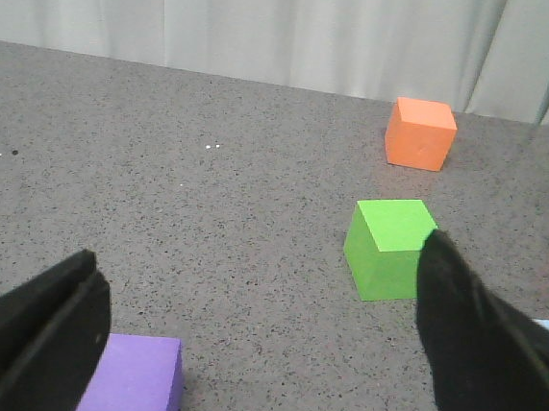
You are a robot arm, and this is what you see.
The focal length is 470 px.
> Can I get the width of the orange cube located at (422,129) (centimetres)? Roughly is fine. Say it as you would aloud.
Eight centimetres
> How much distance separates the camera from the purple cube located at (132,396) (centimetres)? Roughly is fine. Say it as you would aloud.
Twenty-six centimetres
